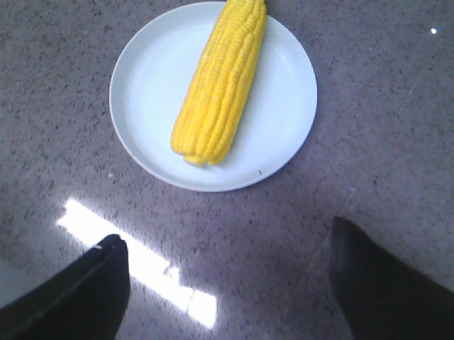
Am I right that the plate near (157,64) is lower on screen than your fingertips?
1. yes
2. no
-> 2. no
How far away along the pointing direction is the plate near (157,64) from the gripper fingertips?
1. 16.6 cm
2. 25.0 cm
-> 2. 25.0 cm
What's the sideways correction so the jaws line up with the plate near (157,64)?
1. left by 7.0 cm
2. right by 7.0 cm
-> 1. left by 7.0 cm
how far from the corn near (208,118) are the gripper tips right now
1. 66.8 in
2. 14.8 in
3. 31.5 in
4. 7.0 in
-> 4. 7.0 in
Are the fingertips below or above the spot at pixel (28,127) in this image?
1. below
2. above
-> 1. below
